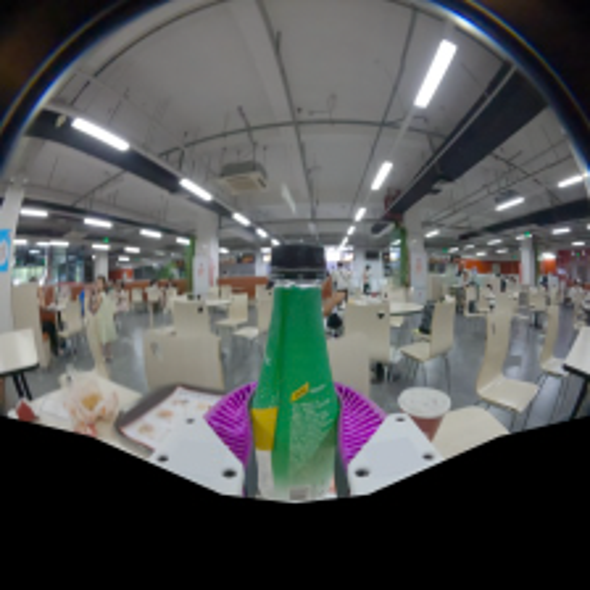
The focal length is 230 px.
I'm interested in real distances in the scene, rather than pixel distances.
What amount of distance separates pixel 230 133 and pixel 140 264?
5.870m

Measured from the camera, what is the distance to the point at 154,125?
2481 millimetres

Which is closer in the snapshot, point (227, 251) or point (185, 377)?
point (185, 377)

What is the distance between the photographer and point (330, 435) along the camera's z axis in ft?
0.312

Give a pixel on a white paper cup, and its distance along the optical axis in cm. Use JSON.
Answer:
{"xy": [425, 409], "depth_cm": 25.1}

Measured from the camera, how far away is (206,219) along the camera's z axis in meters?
6.703

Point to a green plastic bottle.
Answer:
(298, 370)

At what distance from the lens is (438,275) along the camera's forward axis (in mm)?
5669

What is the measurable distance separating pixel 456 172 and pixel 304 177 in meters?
3.374

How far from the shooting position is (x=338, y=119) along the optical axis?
284.0 cm

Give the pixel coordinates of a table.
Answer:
[104,435]

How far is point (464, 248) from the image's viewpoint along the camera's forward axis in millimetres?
5951

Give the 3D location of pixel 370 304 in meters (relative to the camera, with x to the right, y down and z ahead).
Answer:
(0.520, 0.074, 1.570)

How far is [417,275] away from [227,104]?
20.100 feet

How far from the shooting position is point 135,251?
6.596 m

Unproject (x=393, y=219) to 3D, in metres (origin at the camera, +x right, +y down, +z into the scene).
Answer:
(2.993, -2.271, 6.388)

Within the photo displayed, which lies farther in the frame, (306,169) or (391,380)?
(306,169)

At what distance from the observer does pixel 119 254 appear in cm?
635.7

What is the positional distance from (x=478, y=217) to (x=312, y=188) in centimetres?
496.5

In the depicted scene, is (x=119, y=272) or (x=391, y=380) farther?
(x=119, y=272)
